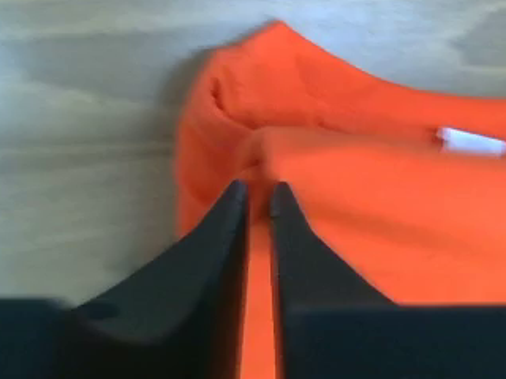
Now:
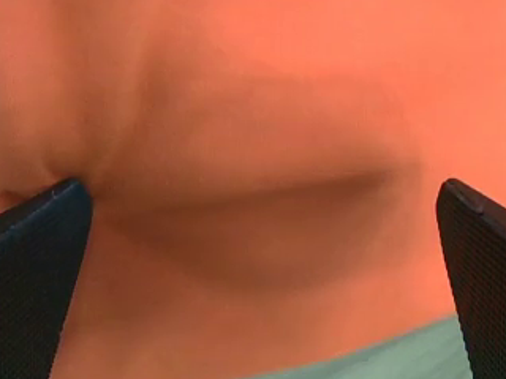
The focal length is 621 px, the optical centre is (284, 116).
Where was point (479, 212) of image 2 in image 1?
on the gripper
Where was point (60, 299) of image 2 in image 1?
on the gripper
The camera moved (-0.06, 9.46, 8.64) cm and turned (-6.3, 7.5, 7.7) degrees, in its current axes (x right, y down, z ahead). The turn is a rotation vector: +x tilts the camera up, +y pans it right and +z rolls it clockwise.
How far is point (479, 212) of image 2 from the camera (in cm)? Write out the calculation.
Same point in image 1: it moves with the camera, so can't triangulate
Depth by eye ~ 11.8 cm
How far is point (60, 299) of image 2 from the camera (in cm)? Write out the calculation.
Same point in image 1: it moves with the camera, so can't triangulate
Depth by eye ~ 13.3 cm
